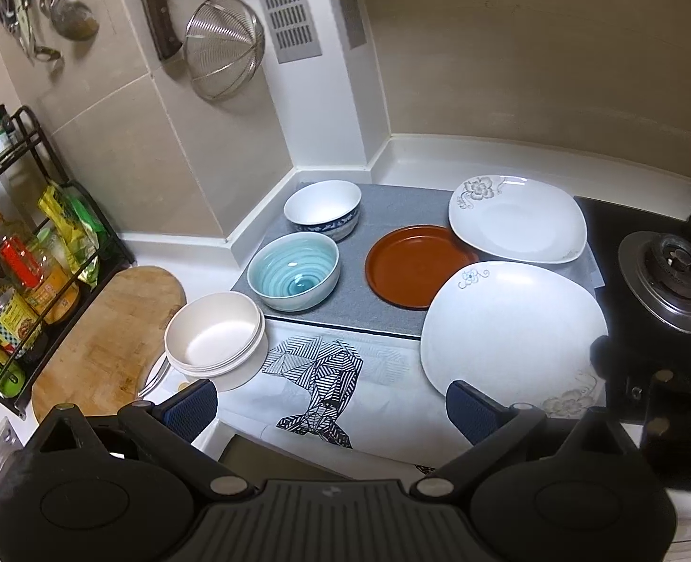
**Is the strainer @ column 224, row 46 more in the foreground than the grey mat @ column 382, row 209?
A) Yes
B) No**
A

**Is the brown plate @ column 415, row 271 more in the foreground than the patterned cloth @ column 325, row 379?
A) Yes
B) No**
B

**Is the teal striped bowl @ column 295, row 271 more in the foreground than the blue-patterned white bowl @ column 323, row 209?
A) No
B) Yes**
B

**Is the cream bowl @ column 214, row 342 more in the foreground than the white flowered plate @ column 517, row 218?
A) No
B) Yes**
B

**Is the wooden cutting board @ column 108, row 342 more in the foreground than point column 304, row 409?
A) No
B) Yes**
A

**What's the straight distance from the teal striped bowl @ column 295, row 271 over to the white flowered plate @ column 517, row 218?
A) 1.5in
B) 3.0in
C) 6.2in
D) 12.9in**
D

